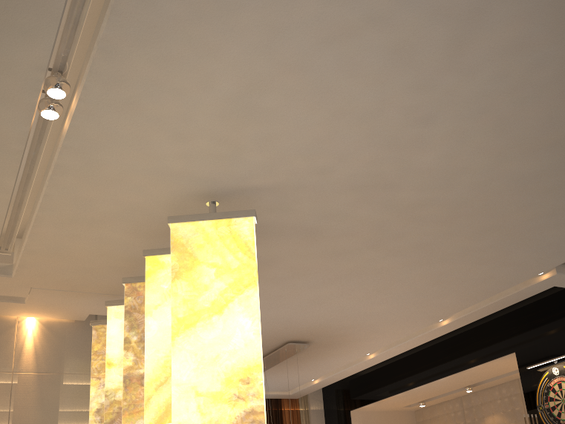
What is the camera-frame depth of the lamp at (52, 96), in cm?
285.2
